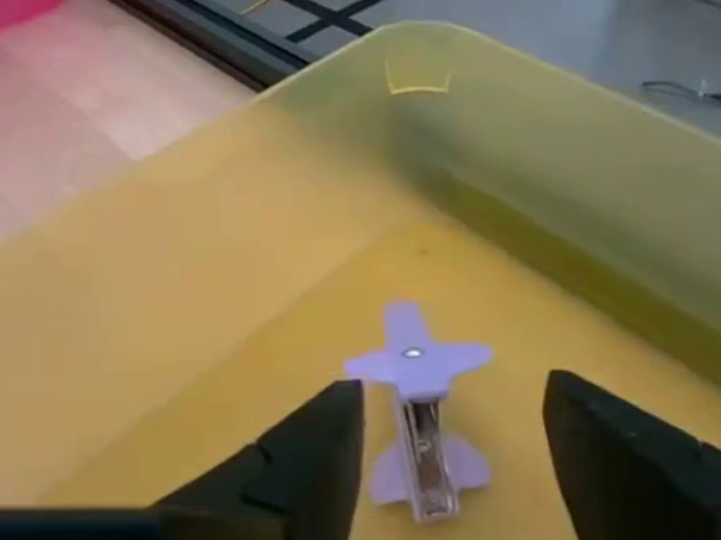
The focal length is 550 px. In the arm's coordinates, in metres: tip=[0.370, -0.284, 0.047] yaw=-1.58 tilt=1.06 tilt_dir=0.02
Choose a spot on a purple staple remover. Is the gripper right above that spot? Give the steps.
Purple staple remover: at (415, 413)
Where the gripper would land: (450, 480)
Offset right in the picture ≈ -0.008 m
Offset up in the picture ≈ 0.011 m
Picture right, in the arm's axes = (cos(yaw), sin(yaw)) = (cos(-1.58), sin(-1.58)) = (-0.009, -1.000)
Picture up, in the arm's axes = (-sin(yaw), cos(yaw)) = (1.000, -0.009)
Move = offset right * picture right + offset up * picture up = -0.008 * (-0.009, -1.000) + 0.011 * (1.000, -0.009) = (0.011, 0.008) m
Goal = tip + move = (0.370, -0.284) + (0.011, 0.008) = (0.381, -0.276) m
Length of the move = sqrt(0.011^2 + 0.008^2) = 0.014 m
Lined up (within 0.02 m)? 0.014 < 0.02, so yes
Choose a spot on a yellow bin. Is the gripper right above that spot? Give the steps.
Yellow bin: at (670, 213)
Where the gripper would land: (450, 480)
Offset right in the picture ≈ 0.059 m
Offset up in the picture ≈ 0.051 m
Picture right, in the arm's axes = (cos(yaw), sin(yaw)) = (cos(-1.58), sin(-1.58)) = (-0.009, -1.000)
Picture up, in the arm's axes = (-sin(yaw), cos(yaw)) = (1.000, -0.009)
Move = offset right * picture right + offset up * picture up = 0.059 * (-0.009, -1.000) + 0.051 * (1.000, -0.009) = (0.050, -0.059) m
Goal = tip + move = (0.370, -0.284) + (0.050, -0.059) = (0.420, -0.343) m
Length of the move = sqrt(0.050^2 + (-0.059)^2) = 0.077 m
Lined up (within 0.02 m)? 0.077 >= 0.02, so no
